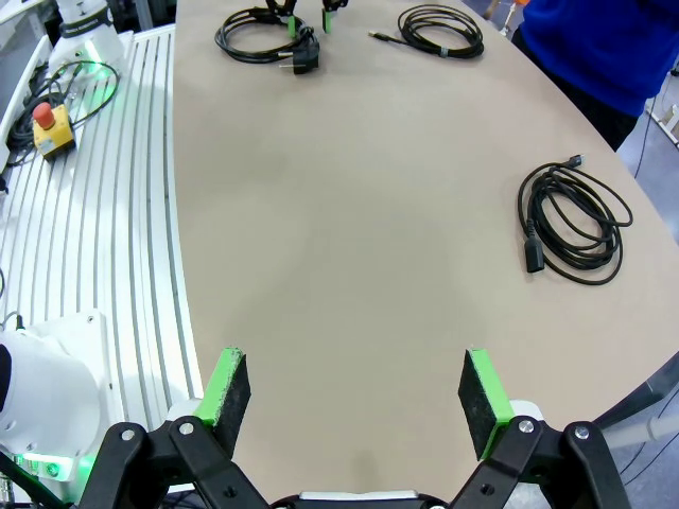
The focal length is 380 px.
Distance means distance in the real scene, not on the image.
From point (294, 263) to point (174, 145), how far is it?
209mm

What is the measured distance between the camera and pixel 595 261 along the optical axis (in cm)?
34.8

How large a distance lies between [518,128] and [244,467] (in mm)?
493

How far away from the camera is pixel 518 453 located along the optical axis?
81 millimetres

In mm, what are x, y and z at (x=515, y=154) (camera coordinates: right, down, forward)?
(213, -135, 423)

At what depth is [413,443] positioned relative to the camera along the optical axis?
0.263 meters

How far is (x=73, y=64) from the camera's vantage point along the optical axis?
25.29 inches

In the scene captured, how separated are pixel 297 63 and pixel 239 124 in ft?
0.398

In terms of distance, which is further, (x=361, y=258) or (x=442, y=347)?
(x=361, y=258)

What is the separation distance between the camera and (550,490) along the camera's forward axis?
8.8cm

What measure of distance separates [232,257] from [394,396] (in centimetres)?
17.9

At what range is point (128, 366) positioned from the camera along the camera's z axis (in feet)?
1.350

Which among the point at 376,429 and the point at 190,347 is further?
the point at 190,347

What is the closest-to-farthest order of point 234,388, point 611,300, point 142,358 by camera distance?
point 234,388, point 611,300, point 142,358

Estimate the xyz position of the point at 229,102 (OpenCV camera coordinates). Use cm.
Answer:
(-13.8, -20.2, 43.4)

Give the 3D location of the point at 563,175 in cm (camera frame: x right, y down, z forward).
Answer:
(27.8, -11.2, 41.5)

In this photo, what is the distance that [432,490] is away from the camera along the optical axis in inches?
9.66

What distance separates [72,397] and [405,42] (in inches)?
26.14

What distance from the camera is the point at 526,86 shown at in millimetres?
512

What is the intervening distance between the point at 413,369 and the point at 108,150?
2.071ft

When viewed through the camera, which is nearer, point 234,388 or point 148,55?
point 234,388

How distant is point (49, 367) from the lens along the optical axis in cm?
31.0

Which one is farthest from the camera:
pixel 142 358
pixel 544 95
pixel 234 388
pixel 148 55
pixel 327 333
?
pixel 148 55
